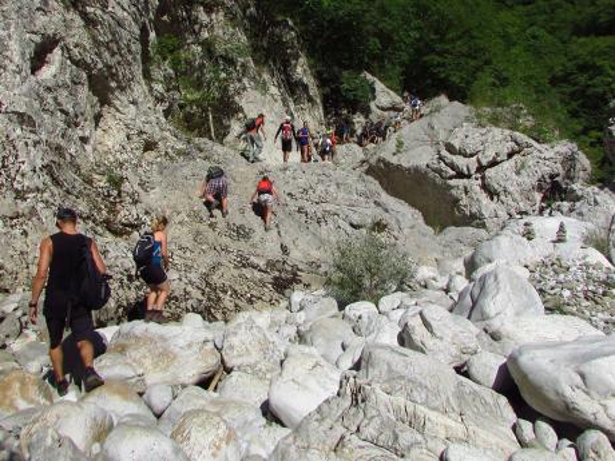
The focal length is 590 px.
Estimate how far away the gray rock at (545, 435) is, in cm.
518.4
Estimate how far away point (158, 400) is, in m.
5.676
